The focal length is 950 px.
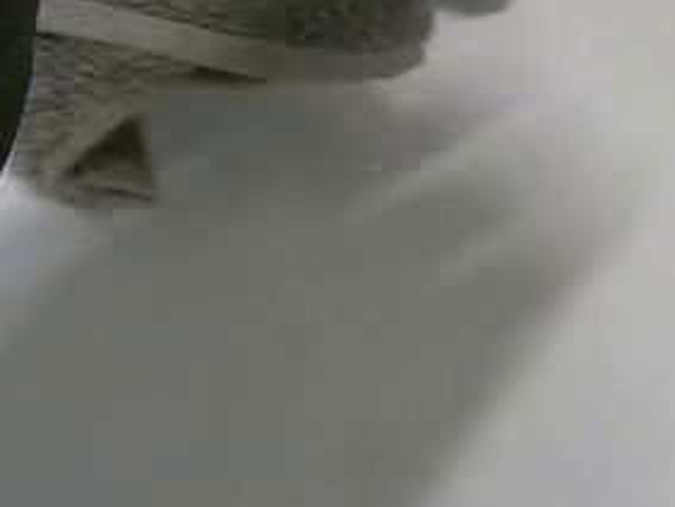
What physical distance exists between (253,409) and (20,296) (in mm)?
45

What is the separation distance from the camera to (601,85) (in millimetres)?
309

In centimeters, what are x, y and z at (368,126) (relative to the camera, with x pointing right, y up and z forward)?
(0.8, 3.2, 24.0)

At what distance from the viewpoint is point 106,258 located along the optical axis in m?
0.18

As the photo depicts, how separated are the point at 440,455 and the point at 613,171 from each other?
4.99 inches

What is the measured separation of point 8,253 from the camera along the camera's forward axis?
17.4 cm

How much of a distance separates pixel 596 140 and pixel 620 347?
0.257ft

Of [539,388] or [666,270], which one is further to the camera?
[666,270]

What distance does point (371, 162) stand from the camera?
0.762 ft

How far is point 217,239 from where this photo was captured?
19.8cm

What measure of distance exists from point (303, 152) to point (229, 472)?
0.265 feet

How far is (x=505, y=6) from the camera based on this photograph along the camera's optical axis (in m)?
0.31

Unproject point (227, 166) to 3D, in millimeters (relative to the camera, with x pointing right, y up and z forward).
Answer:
(-24, 19, 209)

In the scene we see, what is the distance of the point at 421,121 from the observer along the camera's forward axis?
251 millimetres

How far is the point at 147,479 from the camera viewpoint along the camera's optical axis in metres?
0.16

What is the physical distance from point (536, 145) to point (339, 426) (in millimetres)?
120

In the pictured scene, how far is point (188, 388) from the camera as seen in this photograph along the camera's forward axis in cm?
17.6

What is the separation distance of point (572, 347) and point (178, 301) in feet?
0.32

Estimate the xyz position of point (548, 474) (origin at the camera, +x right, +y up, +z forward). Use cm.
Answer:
(4.5, -4.6, 20.3)
